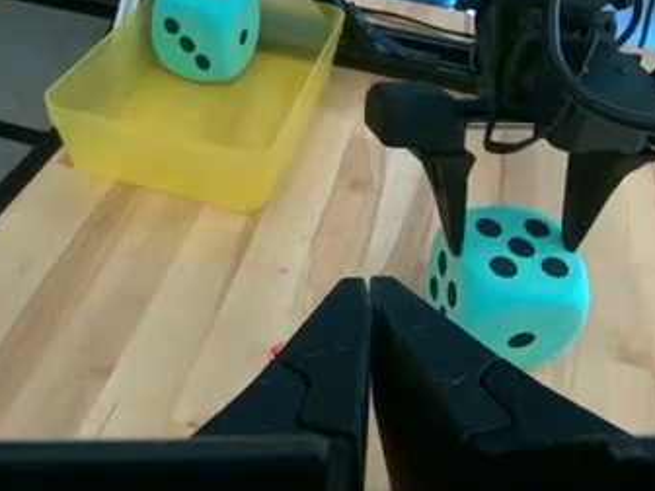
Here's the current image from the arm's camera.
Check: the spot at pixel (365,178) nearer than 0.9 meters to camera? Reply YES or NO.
YES.
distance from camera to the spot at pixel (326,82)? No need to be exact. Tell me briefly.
The spot at pixel (326,82) sits about 0.64 meters away.
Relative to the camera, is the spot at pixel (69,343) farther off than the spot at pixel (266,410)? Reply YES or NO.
YES.
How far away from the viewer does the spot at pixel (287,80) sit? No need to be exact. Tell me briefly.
The spot at pixel (287,80) sits about 0.64 meters away.
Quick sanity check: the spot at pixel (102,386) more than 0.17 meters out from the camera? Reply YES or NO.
YES.
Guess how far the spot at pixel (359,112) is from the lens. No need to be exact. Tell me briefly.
The camera is 0.61 meters from the spot at pixel (359,112).
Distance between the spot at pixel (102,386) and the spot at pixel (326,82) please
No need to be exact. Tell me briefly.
They're about 0.38 meters apart.
